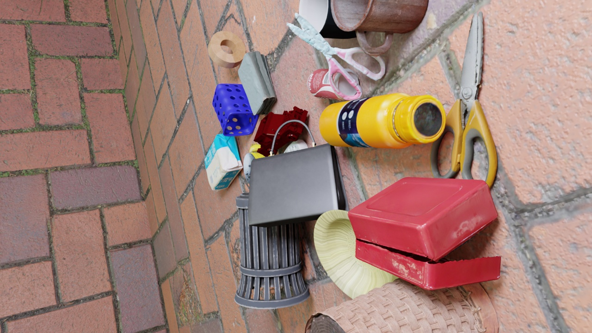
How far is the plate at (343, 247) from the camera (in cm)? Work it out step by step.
Edges: (322, 213), (378, 287)
True span across the view ~ 15.8 cm
Span in the image = sqrt((378 - 322)**2 + (287 - 213)**2) = 93 px
Focal length ~ 420 px
Distance = focal length * true span / span in the image = 420 * 15.8 / 93 = 71.4 cm
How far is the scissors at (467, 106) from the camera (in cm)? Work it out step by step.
Edges: (472, 19), (472, 178)
True span across the view ~ 19.8 cm
Span in the image = 178 - 19 = 159 px
Distance = focal length * true span / span in the image = 420 * 19.8 / 159 = 52.3 cm
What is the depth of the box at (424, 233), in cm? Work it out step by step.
Edges: (348, 214), (497, 214)
True span across the view ~ 19.5 cm
Span in the image = 497 - 348 = 149 px
Distance = focal length * true span / span in the image = 420 * 19.5 / 149 = 55.0 cm
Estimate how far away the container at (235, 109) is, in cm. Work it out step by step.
Edges: (235, 83), (235, 136)
True span across the view ~ 13.7 cm
Span in the image = 136 - 83 = 53 px
Distance = focal length * true span / span in the image = 420 * 13.7 / 53 = 108.6 cm
